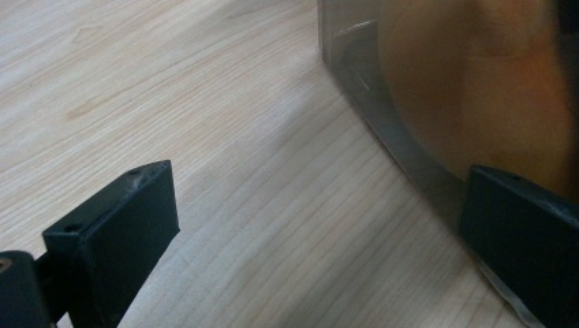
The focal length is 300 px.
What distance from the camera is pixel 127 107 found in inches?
6.72

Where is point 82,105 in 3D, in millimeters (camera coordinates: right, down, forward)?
(-121, -34, 172)

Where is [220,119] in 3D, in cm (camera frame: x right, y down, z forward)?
(-3.9, -2.5, 16.6)

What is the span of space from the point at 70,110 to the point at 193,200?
9.7 centimetres

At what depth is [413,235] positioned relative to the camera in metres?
0.136

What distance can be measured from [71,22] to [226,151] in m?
0.156

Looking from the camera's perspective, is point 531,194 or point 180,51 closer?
point 531,194

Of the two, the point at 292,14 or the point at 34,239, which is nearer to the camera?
the point at 34,239

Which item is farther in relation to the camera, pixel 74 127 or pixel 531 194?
pixel 74 127

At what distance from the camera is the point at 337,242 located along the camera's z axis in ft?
0.441

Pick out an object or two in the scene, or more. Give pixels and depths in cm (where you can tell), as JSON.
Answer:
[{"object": "bin wall", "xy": [381, 129], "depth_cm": 16.0}, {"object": "orange ball", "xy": [478, 82]}]

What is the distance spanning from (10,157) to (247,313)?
151 millimetres

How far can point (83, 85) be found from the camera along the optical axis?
17.9cm

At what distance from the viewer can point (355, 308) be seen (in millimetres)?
123

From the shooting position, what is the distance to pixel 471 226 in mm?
85

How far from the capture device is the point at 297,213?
141 millimetres

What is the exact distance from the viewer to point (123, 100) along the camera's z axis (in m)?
0.173

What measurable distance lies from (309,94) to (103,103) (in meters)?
0.121
